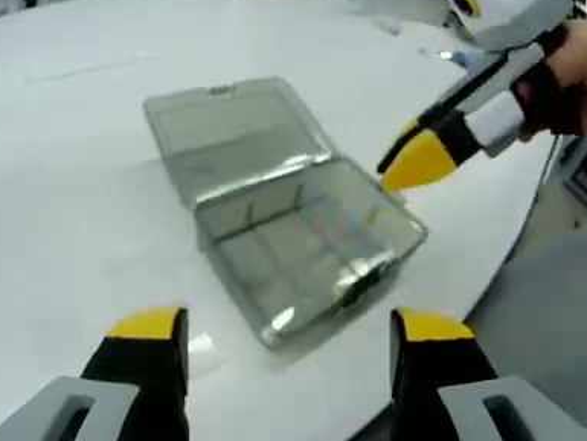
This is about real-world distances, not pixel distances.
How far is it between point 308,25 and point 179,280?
2.588 ft

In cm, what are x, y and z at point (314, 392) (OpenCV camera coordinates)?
(1.6, 12.4, 20.8)

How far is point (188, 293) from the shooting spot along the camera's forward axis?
0.236 metres

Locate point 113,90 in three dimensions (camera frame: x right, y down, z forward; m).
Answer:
(-0.257, -0.176, 0.383)

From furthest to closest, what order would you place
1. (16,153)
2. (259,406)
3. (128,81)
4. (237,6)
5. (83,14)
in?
(237,6), (83,14), (128,81), (16,153), (259,406)

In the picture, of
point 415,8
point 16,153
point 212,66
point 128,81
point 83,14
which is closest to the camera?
point 16,153

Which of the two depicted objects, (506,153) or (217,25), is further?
(217,25)

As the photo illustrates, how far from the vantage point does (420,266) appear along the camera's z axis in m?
0.304

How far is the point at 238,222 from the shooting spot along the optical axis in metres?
0.277

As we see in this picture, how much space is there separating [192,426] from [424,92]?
0.691 meters

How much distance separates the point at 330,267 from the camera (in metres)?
0.281

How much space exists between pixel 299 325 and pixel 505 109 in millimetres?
175

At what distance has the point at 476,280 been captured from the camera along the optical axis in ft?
1.001

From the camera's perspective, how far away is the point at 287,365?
218 millimetres

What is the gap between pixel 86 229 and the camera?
0.244 m

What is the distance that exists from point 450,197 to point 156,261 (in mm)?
350

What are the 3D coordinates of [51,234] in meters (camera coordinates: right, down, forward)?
(-0.213, 0.021, 0.229)

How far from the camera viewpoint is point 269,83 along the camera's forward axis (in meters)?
0.334

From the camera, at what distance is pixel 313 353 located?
0.749ft

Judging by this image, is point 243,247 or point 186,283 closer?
point 186,283

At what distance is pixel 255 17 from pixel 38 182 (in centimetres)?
70.2

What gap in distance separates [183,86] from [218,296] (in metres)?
0.327
